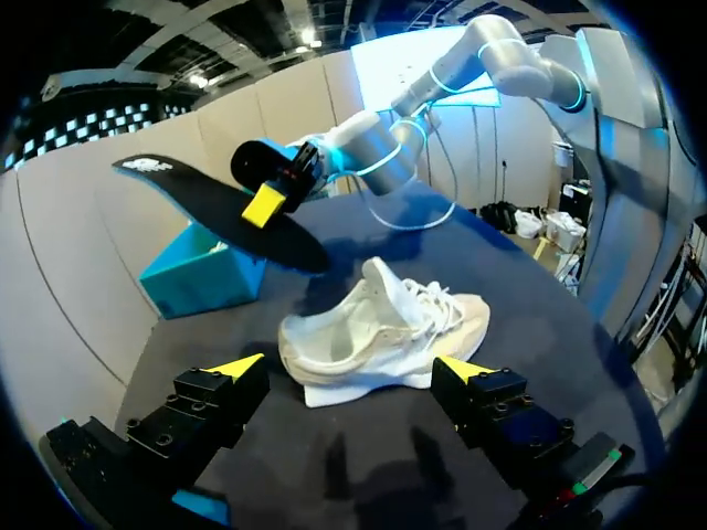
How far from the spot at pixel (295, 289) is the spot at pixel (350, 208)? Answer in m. 0.477
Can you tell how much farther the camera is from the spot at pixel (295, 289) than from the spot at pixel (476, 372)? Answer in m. 0.410
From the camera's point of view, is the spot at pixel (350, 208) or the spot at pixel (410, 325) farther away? spot at pixel (350, 208)
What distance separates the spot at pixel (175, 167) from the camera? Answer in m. 0.157
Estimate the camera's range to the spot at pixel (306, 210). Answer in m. 0.936
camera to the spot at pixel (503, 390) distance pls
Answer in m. 0.063
